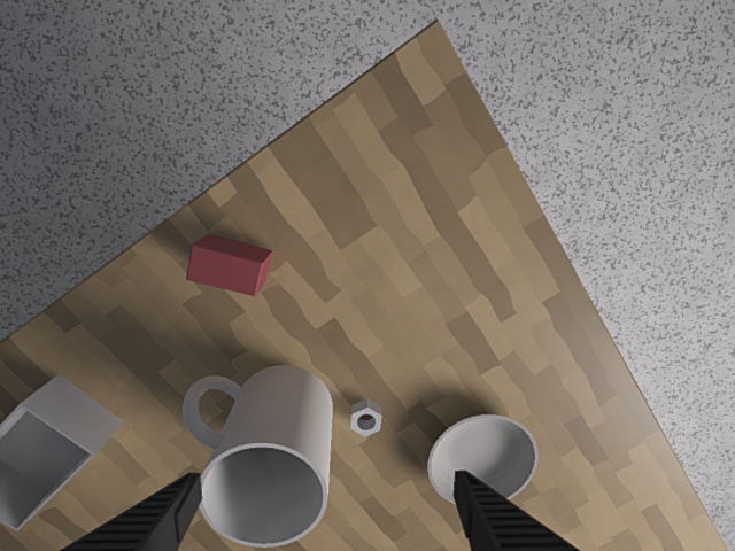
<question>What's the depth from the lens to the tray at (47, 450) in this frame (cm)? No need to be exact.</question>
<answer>The depth is 36 centimetres.</answer>
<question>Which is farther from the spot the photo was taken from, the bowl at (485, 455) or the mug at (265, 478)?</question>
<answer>That would be the bowl.</answer>
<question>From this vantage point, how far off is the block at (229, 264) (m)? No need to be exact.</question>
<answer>That's 0.28 metres.</answer>
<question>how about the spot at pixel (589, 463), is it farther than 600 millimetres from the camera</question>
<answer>nope</answer>
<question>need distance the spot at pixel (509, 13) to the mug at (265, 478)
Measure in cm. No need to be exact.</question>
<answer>Roughly 96 centimetres.</answer>
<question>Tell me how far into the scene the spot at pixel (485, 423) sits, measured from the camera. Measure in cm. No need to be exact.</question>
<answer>It's about 37 centimetres away.</answer>
